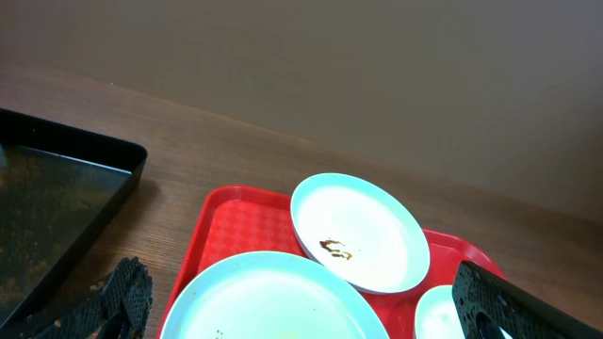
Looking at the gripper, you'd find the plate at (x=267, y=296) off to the left in this shot.
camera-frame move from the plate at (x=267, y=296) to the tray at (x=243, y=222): 4 centimetres left, 5 centimetres up and 8 centimetres forward
